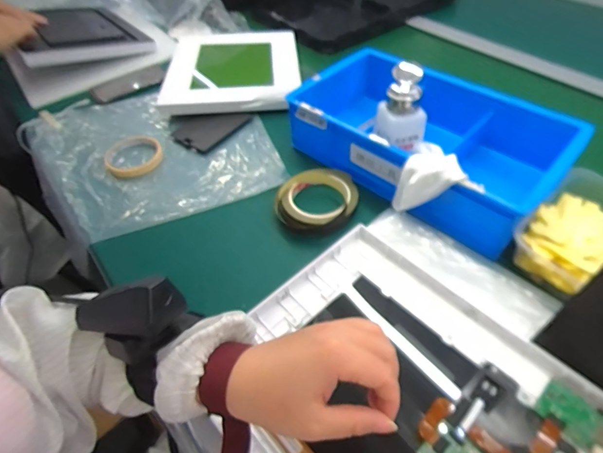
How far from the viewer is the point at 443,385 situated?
400mm

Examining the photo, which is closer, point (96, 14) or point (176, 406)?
point (176, 406)

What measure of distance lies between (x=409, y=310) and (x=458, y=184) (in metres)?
0.14

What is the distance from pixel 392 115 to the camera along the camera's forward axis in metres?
0.46

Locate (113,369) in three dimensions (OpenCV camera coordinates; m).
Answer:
(-0.126, 0.096, 0.256)

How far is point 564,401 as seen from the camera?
0.32 metres

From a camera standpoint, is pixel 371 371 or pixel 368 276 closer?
pixel 371 371

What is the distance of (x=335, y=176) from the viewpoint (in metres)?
0.53

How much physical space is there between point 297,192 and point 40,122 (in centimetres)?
49.9

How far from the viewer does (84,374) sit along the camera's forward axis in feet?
0.85

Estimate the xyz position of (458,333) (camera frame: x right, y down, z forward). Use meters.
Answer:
(0.152, 0.104, 0.367)

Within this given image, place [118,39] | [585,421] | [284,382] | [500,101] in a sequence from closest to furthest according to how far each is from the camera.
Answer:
[284,382]
[585,421]
[500,101]
[118,39]

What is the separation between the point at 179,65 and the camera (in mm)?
717

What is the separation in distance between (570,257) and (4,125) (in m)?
1.32

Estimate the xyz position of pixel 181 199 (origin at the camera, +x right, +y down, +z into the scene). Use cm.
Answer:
(-16.8, -3.8, 53.2)

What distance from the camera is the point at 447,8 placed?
94.4cm

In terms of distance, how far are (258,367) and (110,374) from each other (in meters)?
0.11

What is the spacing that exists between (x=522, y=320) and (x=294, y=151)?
37.8 cm

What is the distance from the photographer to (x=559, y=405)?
32.1cm

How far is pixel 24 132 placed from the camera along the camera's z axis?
2.088 ft

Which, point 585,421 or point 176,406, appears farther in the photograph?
point 585,421

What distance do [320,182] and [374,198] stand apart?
8.1 cm

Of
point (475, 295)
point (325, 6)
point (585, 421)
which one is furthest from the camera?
point (325, 6)
